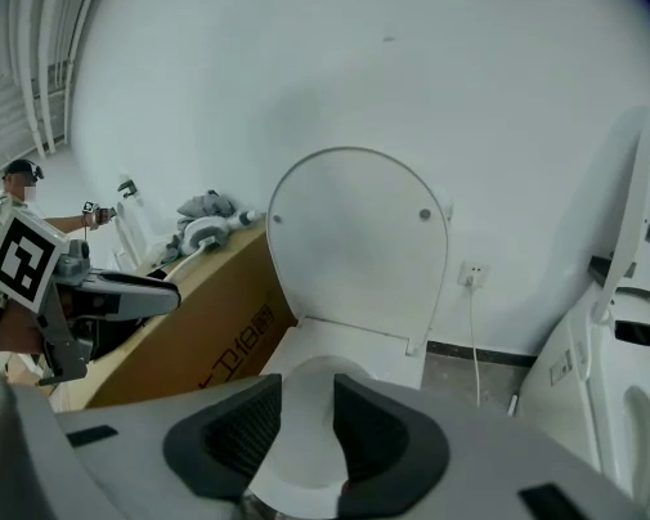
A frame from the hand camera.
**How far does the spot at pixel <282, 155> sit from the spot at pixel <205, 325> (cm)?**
52.1 cm

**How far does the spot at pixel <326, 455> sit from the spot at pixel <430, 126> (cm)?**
84.0 cm

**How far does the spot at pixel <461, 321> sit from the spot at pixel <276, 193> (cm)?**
72.3 cm

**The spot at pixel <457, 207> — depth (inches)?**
17.5 in

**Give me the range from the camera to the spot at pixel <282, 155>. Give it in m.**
0.546 m

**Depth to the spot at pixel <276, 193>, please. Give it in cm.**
37.0 cm

